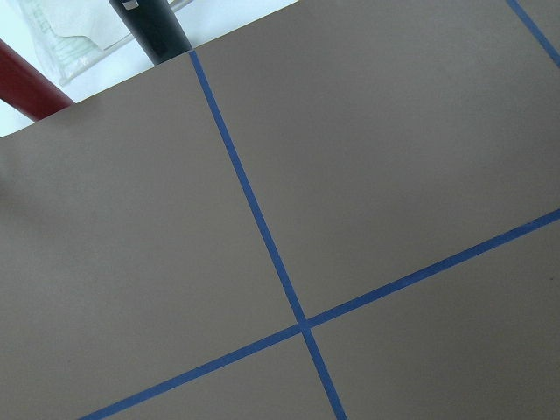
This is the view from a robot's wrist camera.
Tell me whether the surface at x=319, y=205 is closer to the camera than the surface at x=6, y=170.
yep
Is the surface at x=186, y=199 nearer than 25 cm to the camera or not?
nope
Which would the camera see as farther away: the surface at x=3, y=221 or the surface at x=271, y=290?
the surface at x=3, y=221
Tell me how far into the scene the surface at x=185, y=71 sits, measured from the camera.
around 56.2 cm
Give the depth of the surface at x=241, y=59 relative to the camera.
around 55.2 cm
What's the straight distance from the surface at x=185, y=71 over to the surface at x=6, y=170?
around 28.3 cm
